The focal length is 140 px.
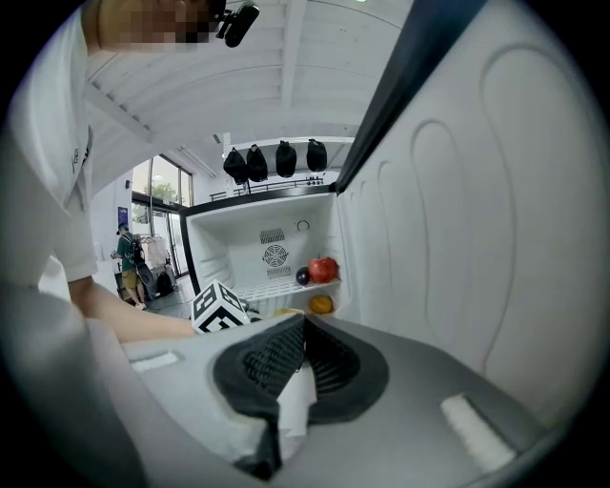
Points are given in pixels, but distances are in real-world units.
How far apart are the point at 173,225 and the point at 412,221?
5.447 meters

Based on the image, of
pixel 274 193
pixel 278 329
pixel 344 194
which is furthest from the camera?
pixel 274 193

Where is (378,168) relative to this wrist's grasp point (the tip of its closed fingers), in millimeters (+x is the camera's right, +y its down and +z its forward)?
(80, -128, 20)

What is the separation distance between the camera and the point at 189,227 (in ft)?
0.946

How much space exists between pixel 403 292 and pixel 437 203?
93 mm

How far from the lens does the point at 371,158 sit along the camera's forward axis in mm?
135

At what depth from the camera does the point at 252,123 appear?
1434 millimetres

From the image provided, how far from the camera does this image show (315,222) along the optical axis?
532 mm

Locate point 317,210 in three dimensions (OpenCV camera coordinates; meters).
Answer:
(0.038, -0.108, 0.469)

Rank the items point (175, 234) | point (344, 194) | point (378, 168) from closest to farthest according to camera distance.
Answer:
point (378, 168), point (344, 194), point (175, 234)

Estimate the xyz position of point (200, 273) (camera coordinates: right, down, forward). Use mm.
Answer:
(-259, 74, 303)

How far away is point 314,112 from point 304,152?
104.9 centimetres

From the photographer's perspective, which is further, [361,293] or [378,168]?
[361,293]

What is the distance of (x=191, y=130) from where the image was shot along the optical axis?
4.125 ft

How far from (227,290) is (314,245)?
0.370 metres

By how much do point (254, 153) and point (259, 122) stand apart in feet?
3.611

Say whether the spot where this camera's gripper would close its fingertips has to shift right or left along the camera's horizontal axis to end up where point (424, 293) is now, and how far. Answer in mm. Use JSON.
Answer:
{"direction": "right", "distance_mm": 96}

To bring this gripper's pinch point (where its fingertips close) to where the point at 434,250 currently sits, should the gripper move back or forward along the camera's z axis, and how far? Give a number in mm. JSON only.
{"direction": "back", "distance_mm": 32}

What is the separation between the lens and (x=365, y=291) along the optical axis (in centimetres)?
24.8

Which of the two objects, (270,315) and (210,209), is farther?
(270,315)

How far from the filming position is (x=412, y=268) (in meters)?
0.104

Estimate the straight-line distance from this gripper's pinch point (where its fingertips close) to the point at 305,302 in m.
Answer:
0.498

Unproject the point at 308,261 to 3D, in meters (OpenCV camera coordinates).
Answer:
(0.008, 0.073, 0.553)

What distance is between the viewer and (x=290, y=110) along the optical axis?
142.2 cm

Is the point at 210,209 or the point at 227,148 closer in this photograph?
the point at 210,209

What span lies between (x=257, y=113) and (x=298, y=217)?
182.7 centimetres

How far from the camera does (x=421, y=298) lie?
0.091m
